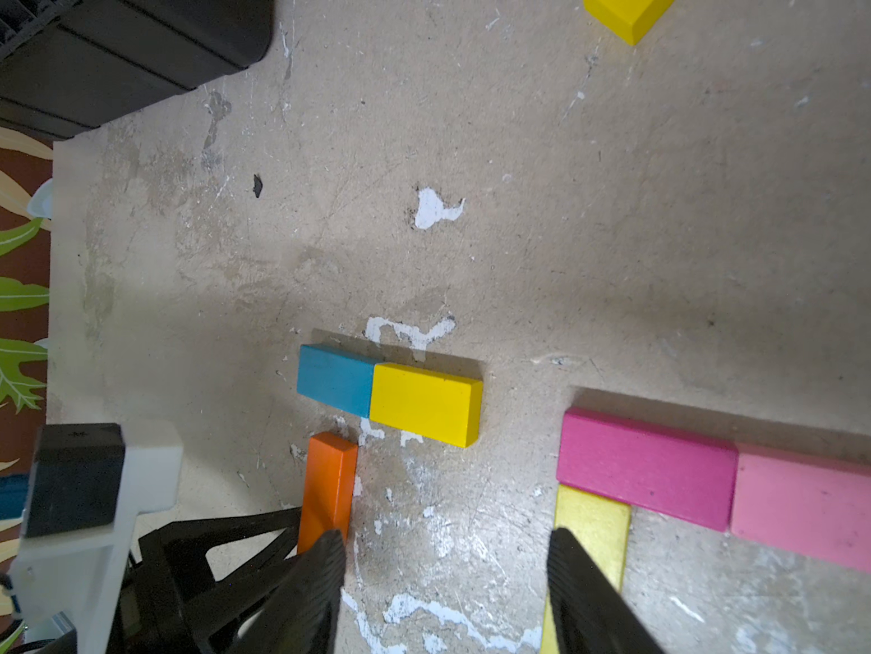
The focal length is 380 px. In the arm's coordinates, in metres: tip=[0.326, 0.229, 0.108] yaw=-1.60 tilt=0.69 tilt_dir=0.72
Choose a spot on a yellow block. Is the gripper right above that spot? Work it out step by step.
Yellow block: pixel (427, 403)
Where the gripper would land: (544, 454)
Gap right in the image ≈ -0.056 m
Gap up in the image ≈ 0.020 m
Image right, in the arm's axes = (cos(yaw), sin(yaw)) = (cos(-1.60), sin(-1.60)) = (-0.029, -1.000)
Image up, in the arm's axes = (-sin(yaw), cos(yaw)) = (1.000, -0.029)
Move = gap right × image right + gap up × image up = -0.056 × (-0.029, -1.000) + 0.020 × (1.000, -0.029) = (0.022, 0.055) m
New position = tip + move = (0.326, 0.229) + (0.022, 0.055) = (0.348, 0.284) m
Length of the move = √(0.022² + 0.055²) = 0.059 m
Lined up (within 0.02 m)? 0.059 ≥ 0.02, so no
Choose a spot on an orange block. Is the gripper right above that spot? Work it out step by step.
Orange block: pixel (333, 454)
Where the gripper would land: (544, 454)
Gap right in the image ≈ -0.124 m
Gap up in the image ≈ -0.015 m
Image right, in the arm's axes = (cos(yaw), sin(yaw)) = (cos(-1.60), sin(-1.60)) = (-0.029, -1.000)
Image up, in the arm's axes = (-sin(yaw), cos(yaw)) = (1.000, -0.029)
Move = gap right × image right + gap up × image up = -0.124 × (-0.029, -1.000) + (-0.015) × (1.000, -0.029) = (-0.011, 0.124) m
New position = tip + move = (0.326, 0.229) + (-0.011, 0.124) = (0.315, 0.353) m
Length of the move = √((-0.011)² + 0.124²) = 0.124 m
Lined up (within 0.02 m)? 0.124 ≥ 0.02, so no
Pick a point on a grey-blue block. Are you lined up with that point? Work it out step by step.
Grey-blue block: pixel (333, 373)
Where the gripper would land: (544, 454)
Gap right in the image ≈ -0.120 m
Gap up in the image ≈ 0.032 m
Image right, in the arm's axes = (cos(yaw), sin(yaw)) = (cos(-1.60), sin(-1.60)) = (-0.029, -1.000)
Image up, in the arm's axes = (-sin(yaw), cos(yaw)) = (1.000, -0.029)
Move = gap right × image right + gap up × image up = -0.120 × (-0.029, -1.000) + 0.032 × (1.000, -0.029) = (0.035, 0.119) m
New position = tip + move = (0.326, 0.229) + (0.035, 0.119) = (0.361, 0.348) m
Length of the move = √(0.035² + 0.119²) = 0.124 m
Lined up (within 0.02 m)? 0.124 ≥ 0.02, so no
